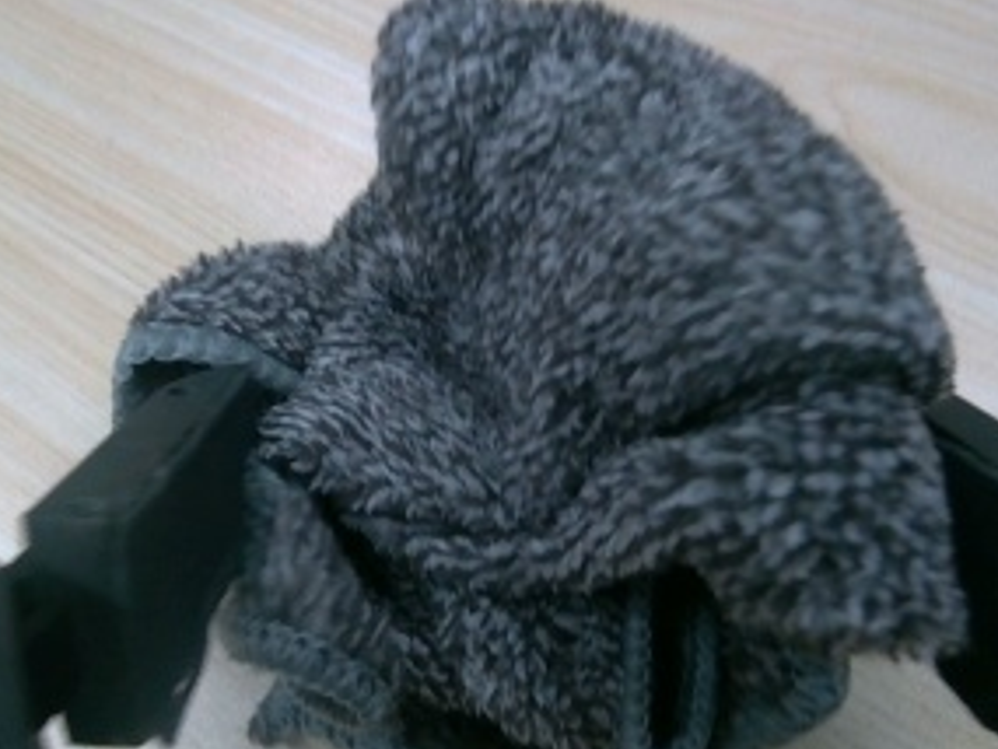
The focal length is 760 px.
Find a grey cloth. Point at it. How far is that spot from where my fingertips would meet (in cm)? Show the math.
Where the fingertips would meet: at (535, 400), depth ≈ 11.2 cm
Grey cloth: at (597, 344), depth ≈ 7.0 cm
Forward = object depth − fingertip depth = 7.0 − 11.2 = -4.2 cm
Right of the fingertips ≈ 0.2 cm
Down from the fingertips ≈ -0.8 cm
Distance = √(forward² + right² + down²) = √((-4.2)² + 0.2² + (-0.8)²) = 4.3 cm
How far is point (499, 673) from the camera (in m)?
0.072
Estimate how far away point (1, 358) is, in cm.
14.3
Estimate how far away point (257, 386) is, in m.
0.085
